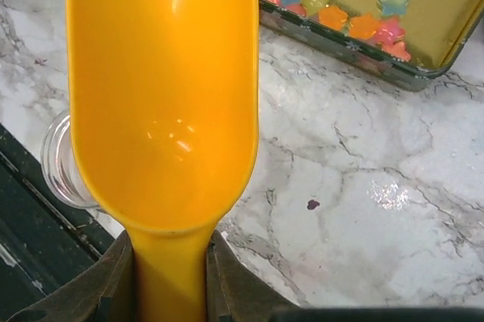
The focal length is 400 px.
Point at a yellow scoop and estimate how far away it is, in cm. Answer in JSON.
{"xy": [162, 12], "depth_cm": 13.2}
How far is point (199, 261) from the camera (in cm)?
12.4
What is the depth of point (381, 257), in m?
0.298
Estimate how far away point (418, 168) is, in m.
0.290
